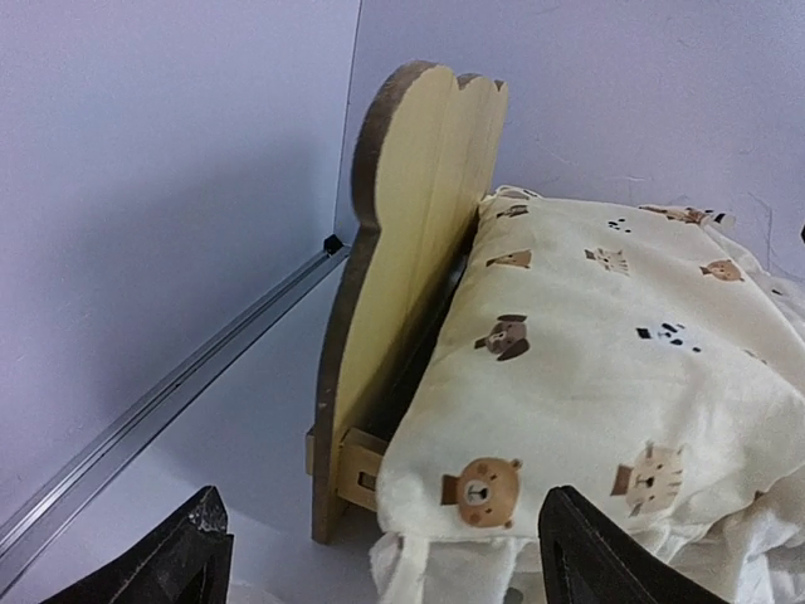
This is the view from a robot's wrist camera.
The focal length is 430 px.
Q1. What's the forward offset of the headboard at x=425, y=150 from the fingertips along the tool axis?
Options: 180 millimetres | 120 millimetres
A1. 120 millimetres

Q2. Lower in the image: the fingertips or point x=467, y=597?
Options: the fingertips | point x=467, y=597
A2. point x=467, y=597

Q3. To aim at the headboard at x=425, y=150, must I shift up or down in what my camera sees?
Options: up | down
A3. up

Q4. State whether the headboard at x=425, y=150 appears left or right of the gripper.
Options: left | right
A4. right

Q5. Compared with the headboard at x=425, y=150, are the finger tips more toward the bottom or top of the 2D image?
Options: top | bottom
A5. bottom

